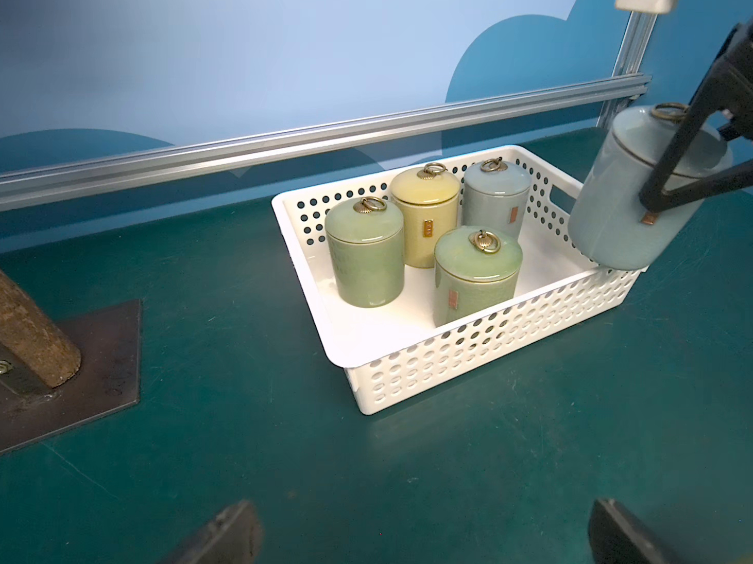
Q1. Teleop check — nudging the hand 11 cm forward, would it still be short of the basket at column 472, row 344?
A1. yes

Q2. Teleop check — nudging the hand 15 cm forward, would it still be short of the pale blue tea canister at column 612, row 211?
A2. yes

Q3. how far to strafe and how far to raise or lower to aim at the pale blue tea canister at column 612, row 211
Measure in cm.
A3. 13.7 cm to the right / 3.5 cm up

Q4. Relative to the hand, does the basket at column 472, row 344 fall on the left or right?
A4. right

